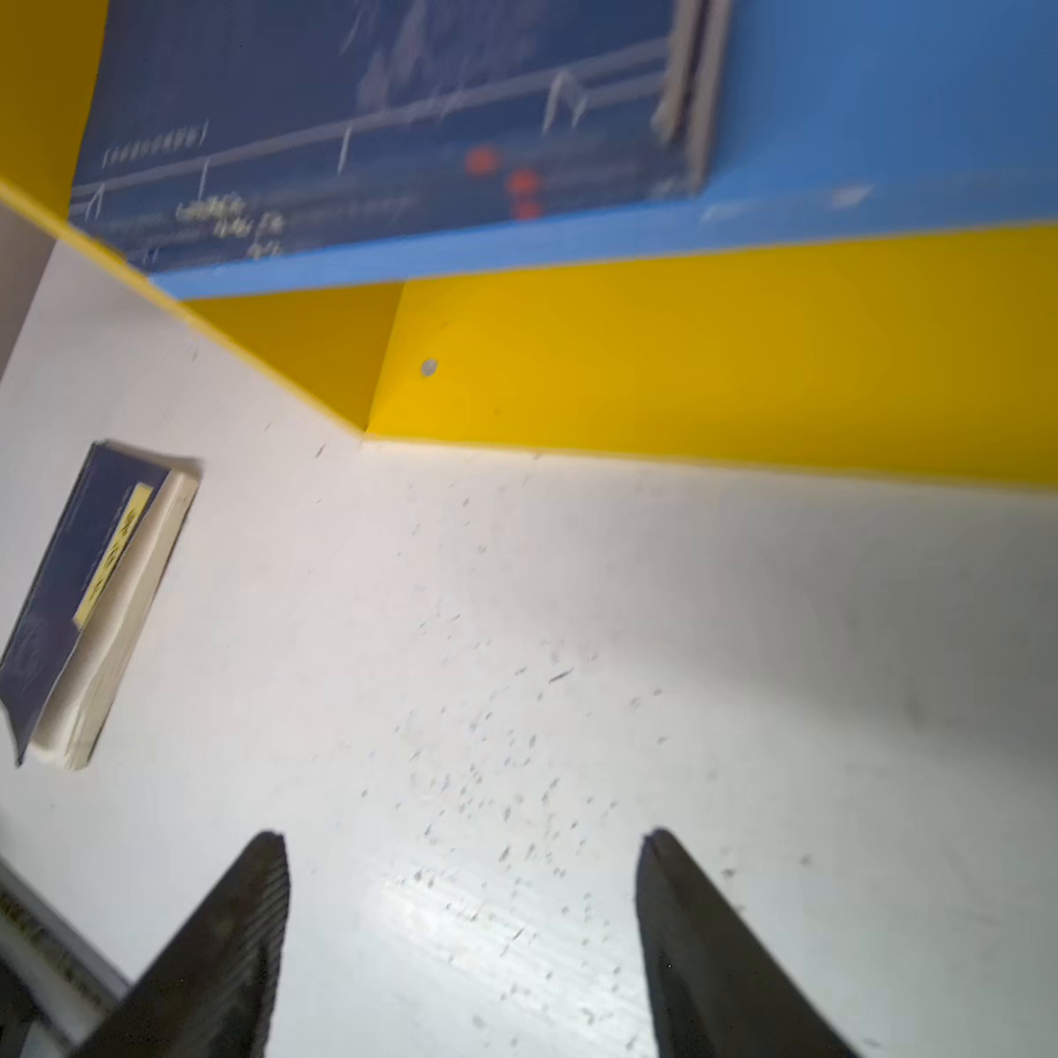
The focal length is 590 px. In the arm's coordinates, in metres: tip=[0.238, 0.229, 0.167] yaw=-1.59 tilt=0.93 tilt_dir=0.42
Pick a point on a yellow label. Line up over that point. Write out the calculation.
Yellow label: at (139, 494)
Going straight down, the gripper lands at: (661, 794)
Offset right in the image ~ -0.311 m
Offset up in the image ~ 0.164 m
Image right, in the arm's axes = (cos(yaw), sin(yaw)) = (cos(-1.59), sin(-1.59)) = (-0.019, -1.000)
Image up, in the arm's axes = (-sin(yaw), cos(yaw)) = (1.000, -0.019)
Move = offset right * image right + offset up * image up = -0.311 * (-0.019, -1.000) + 0.164 * (1.000, -0.019) = (0.170, 0.308) m
Goal = tip + move = (0.238, 0.229) + (0.170, 0.308) = (0.408, 0.537) m
Length of the move = sqrt(0.170**2 + 0.308**2) = 0.352 m
Lined up before the move (within 0.02 m)? 0.352 >= 0.02, so no
